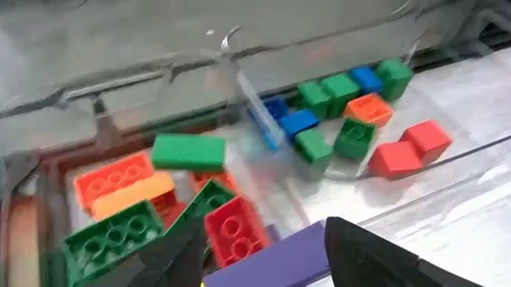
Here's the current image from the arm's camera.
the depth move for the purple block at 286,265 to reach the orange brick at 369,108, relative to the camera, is farther
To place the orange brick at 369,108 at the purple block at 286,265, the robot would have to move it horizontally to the left in the image.
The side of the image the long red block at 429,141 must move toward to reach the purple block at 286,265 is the left.
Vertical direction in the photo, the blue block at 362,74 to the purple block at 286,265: down.
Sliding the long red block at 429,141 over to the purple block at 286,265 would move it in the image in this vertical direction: down.
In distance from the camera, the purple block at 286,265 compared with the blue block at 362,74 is closer.
